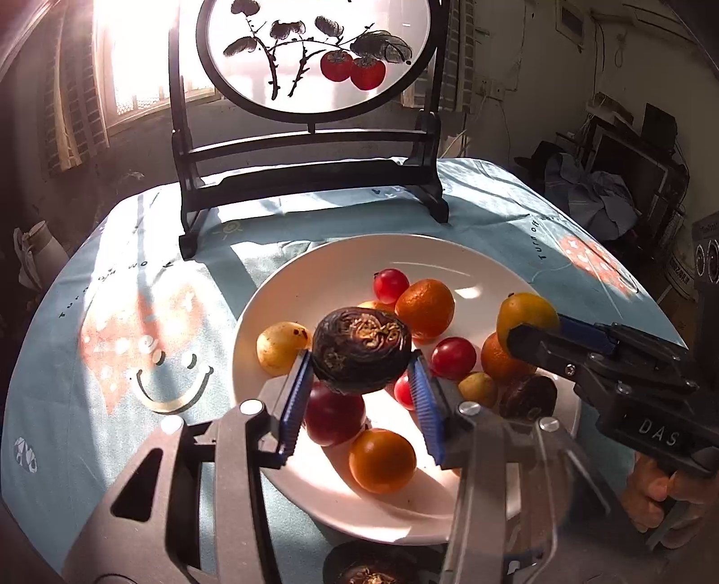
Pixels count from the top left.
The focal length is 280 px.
closer: the dark brown fruit at pixel (x=360, y=347) or the white plate at pixel (x=330, y=276):
dark brown fruit
the dark brown fruit at pixel (x=360, y=347) width across (inches):
1.7
true distance the dark brown fruit at pixel (x=360, y=347) to the white plate at pixel (x=330, y=276) (inches):
5.6
